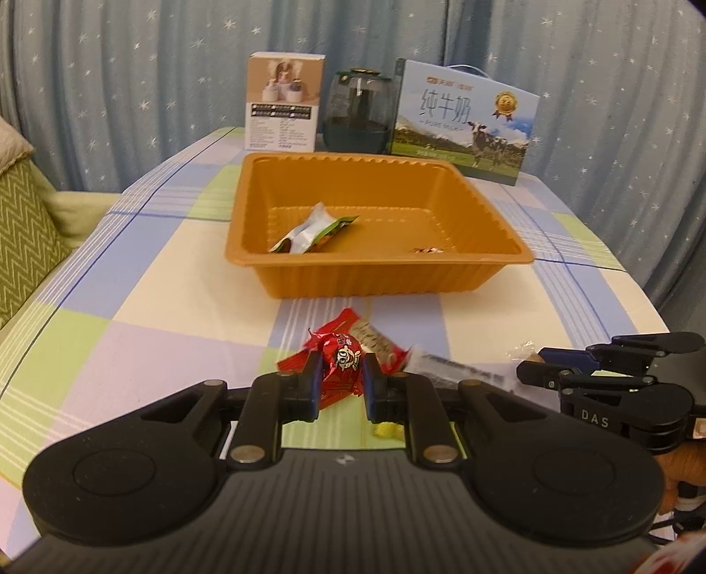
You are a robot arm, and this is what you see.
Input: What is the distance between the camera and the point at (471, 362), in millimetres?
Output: about 255mm
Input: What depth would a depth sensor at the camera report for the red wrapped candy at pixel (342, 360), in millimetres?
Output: about 144mm
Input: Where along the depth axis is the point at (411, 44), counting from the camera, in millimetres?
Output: about 560mm
